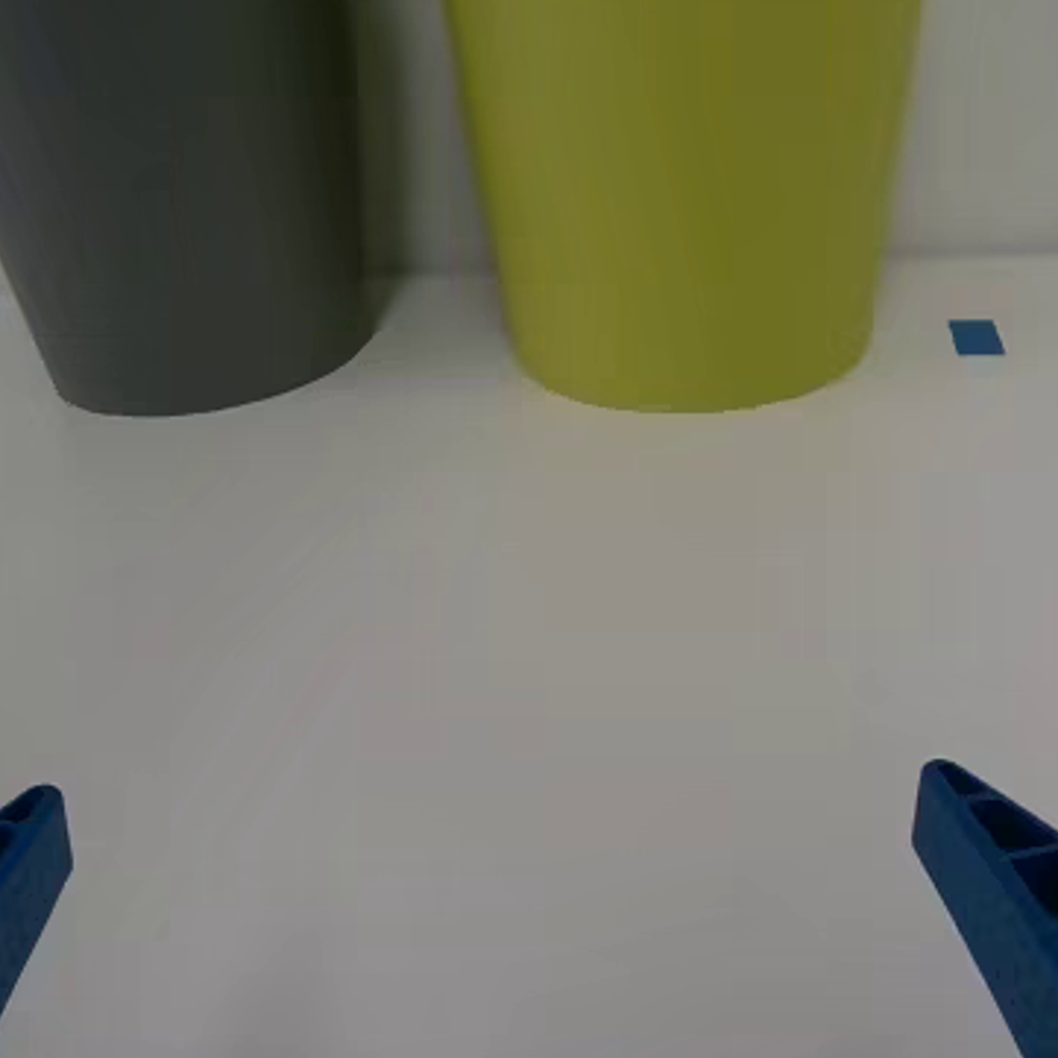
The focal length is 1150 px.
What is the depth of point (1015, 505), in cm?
37.6
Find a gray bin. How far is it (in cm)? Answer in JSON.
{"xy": [162, 92], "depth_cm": 42.1}
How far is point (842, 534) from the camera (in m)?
0.37
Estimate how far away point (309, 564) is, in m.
0.39
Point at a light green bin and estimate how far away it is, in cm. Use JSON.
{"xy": [690, 63], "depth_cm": 38.1}
